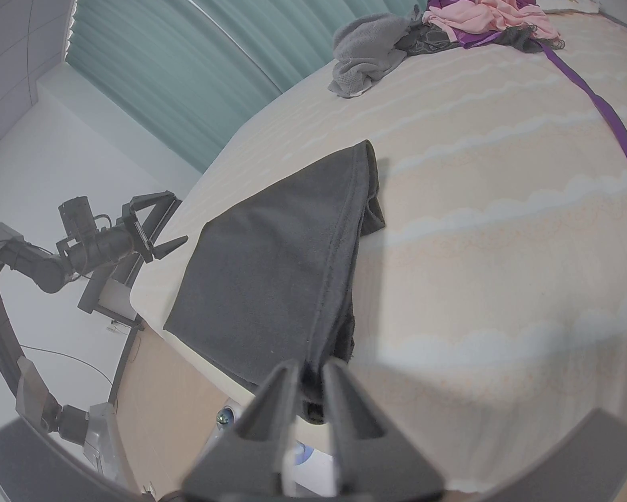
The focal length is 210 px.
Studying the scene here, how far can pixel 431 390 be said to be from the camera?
0.247 feet

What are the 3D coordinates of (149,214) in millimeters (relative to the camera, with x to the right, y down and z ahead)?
(-1835, -419, 1923)

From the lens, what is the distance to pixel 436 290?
0.100 meters

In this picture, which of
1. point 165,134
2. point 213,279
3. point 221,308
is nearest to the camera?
point 221,308

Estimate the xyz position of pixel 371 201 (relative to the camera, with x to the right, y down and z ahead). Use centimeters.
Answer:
(4.6, -3.9, 16.0)

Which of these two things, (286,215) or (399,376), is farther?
(286,215)

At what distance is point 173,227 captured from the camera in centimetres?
74.9

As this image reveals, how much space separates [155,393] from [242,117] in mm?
2601

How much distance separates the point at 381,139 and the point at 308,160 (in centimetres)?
11.2

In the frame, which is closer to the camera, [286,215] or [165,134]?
[286,215]

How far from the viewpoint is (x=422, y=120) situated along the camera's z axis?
183mm

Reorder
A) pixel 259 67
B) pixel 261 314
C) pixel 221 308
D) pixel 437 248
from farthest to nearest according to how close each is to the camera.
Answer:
pixel 259 67 → pixel 221 308 → pixel 261 314 → pixel 437 248

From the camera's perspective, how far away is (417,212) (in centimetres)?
13.5

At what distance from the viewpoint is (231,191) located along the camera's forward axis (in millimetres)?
450

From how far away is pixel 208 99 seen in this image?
1516 millimetres

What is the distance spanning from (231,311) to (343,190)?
15.2 centimetres

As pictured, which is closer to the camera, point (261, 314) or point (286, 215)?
point (261, 314)

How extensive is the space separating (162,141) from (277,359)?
2982 mm

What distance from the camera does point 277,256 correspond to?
0.182 metres

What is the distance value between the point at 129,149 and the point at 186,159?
0.724 meters

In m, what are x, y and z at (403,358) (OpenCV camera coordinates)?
(0.045, 0.053, 0.091)

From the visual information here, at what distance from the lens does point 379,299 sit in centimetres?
11.7

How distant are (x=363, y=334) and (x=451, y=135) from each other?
18.0cm
